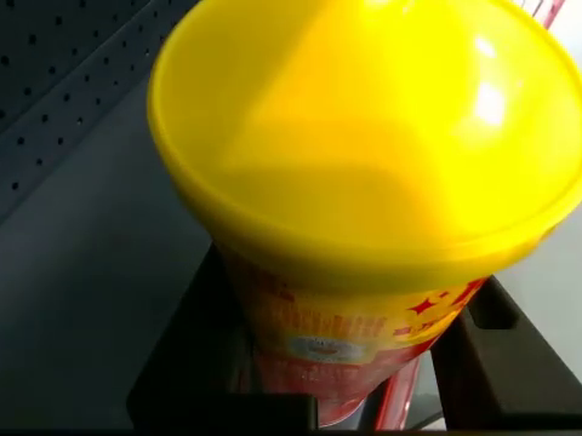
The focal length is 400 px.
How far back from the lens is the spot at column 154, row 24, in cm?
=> 37.5 cm
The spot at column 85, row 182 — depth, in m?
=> 0.323 m
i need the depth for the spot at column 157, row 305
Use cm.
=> 26.6 cm
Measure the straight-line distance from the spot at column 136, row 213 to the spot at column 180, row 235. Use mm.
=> 41 mm
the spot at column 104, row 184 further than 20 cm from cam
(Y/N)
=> Y
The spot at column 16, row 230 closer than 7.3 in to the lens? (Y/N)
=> N
